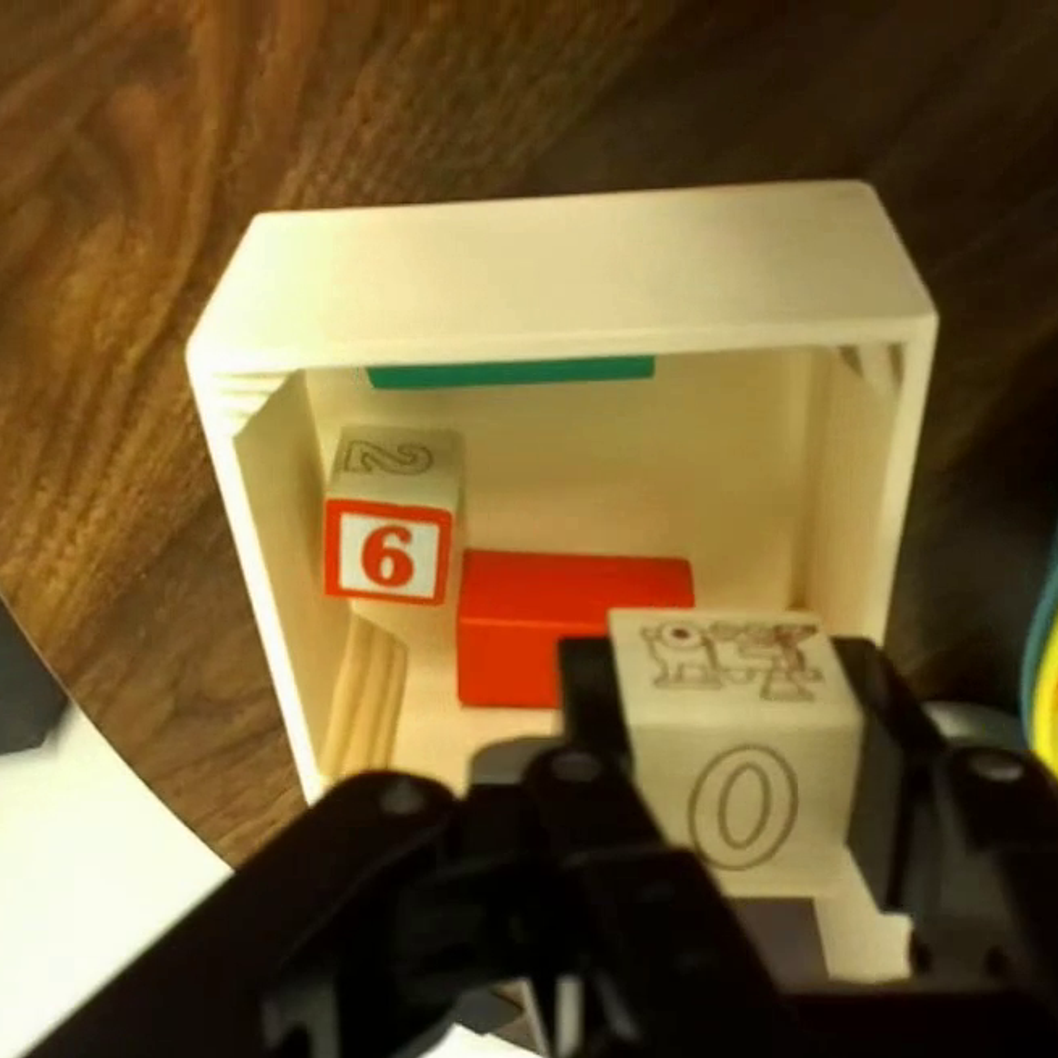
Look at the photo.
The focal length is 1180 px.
Tell me how wide the white toy block @ (391, 498) is. Report lengths in centimeters. Tell me briefly.
The breadth of the white toy block @ (391, 498) is about 3.0 cm.
How far away does the red block @ (541, 600) sit from the point where this was shot, in centimeters? Tell me briefly.
The red block @ (541, 600) sits 29.9 cm from the camera.
What distance is the white toy block @ (391, 498) from the camera at, in centimeters? Tell me briefly.
From where the picture was taken, the white toy block @ (391, 498) is about 26.8 cm away.
